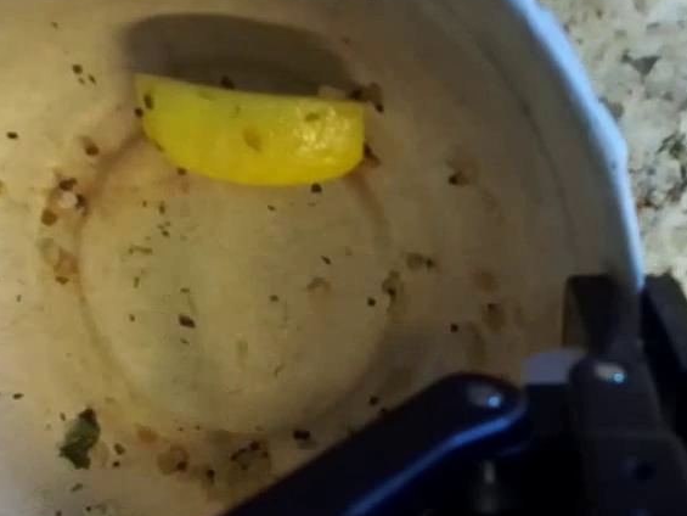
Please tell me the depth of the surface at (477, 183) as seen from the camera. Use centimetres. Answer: Around 20.6 centimetres.
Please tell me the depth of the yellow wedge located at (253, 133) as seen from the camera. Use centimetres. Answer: Around 20.5 centimetres.
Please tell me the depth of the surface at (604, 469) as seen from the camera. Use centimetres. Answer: Around 9.4 centimetres.
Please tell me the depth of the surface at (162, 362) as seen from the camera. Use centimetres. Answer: Around 25.2 centimetres.
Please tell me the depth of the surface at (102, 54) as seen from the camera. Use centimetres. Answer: Around 21.4 centimetres.
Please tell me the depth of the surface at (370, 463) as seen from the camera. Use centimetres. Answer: Around 10.6 centimetres.
